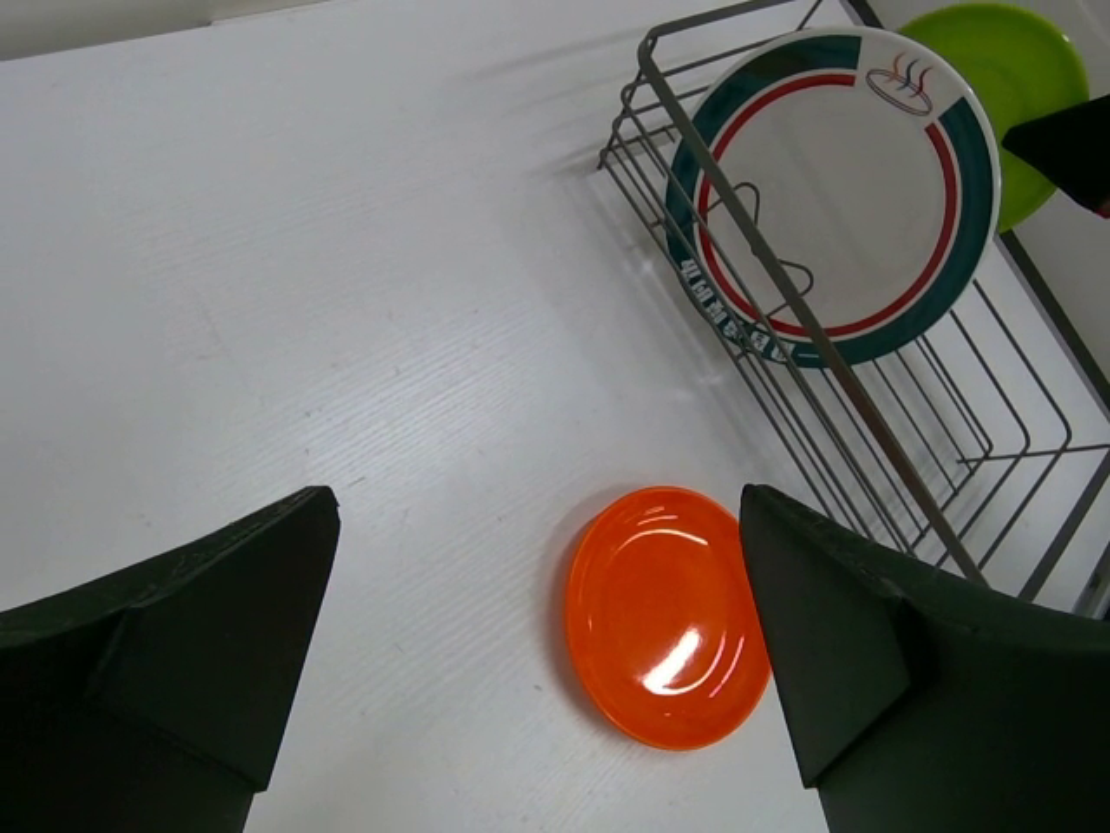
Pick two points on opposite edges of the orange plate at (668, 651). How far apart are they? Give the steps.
Real size ≈ 14.8 cm
Edge pixels: (632, 494), (689, 748)
Size in pixels = √((689 − 632)² + (748 − 494)²) = 260 px
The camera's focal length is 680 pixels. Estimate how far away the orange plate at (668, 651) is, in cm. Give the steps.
Distance = focal length × real size ÷ size in pixels = 680 × 14.8 ÷ 260 = 38.7 cm
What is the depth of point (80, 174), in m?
0.339
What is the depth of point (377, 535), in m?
0.355
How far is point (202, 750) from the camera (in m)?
0.095
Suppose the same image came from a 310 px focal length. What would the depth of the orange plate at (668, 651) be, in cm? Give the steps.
Distance = focal length × real size ÷ size in pixels = 310 × 14.8 ÷ 260 = 17.6 cm
